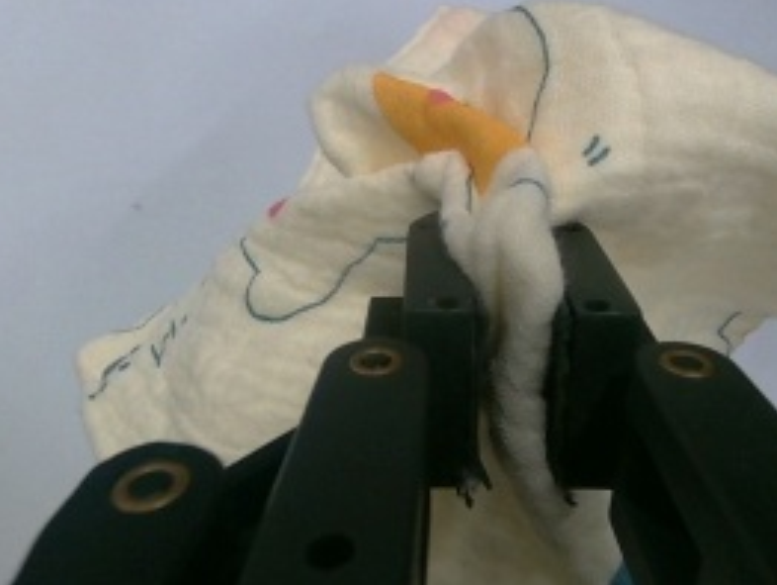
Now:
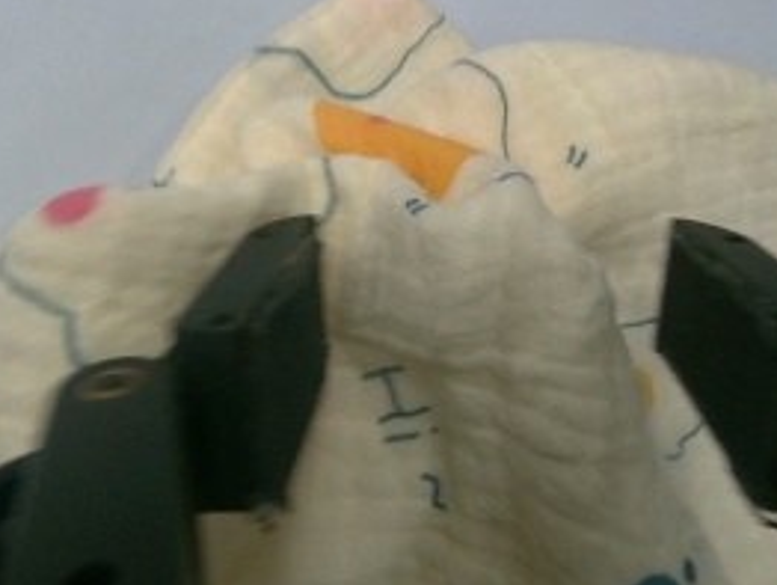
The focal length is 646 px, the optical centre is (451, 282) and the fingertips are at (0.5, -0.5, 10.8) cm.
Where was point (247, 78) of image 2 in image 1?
[387, 173]
